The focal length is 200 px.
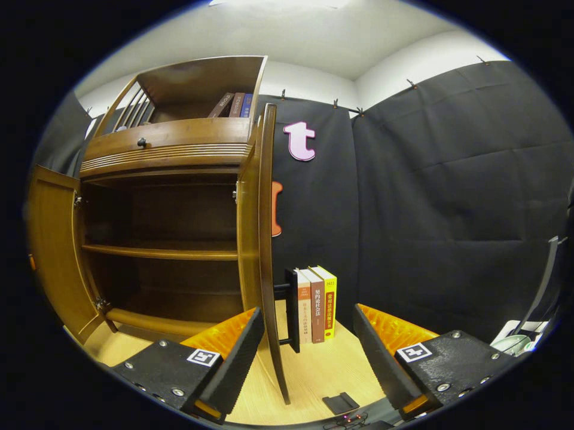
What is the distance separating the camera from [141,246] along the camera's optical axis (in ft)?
1.59

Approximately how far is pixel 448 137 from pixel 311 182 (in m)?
0.77

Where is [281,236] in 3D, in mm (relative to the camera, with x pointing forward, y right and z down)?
(1007, -28, 128)

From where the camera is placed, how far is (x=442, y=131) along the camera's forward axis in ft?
1.86

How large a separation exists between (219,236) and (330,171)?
73.1 cm

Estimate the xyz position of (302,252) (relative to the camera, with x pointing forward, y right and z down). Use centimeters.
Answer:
(101.7, 8.1, 23.4)

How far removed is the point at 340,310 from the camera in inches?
39.53

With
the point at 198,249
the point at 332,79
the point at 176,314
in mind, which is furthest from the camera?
the point at 332,79

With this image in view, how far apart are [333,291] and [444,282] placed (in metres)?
0.50

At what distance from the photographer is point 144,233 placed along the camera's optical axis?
2.319 ft

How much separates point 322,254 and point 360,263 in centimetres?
25.7

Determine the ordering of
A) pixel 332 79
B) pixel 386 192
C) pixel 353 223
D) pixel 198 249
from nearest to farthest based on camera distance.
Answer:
pixel 198 249, pixel 386 192, pixel 353 223, pixel 332 79

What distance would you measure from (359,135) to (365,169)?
0.29 metres

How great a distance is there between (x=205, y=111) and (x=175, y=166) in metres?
0.59

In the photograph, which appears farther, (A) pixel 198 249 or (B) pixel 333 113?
(B) pixel 333 113

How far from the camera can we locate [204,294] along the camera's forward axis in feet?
2.48

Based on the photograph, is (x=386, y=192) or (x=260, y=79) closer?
(x=260, y=79)

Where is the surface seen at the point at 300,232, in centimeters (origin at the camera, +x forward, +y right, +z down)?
(102.3, 7.2, 10.8)

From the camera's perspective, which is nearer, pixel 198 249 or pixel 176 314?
pixel 198 249

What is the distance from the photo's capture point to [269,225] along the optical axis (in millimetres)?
160

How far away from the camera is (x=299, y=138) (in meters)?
1.04

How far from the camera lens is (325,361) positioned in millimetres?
399

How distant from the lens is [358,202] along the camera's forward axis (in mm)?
1084
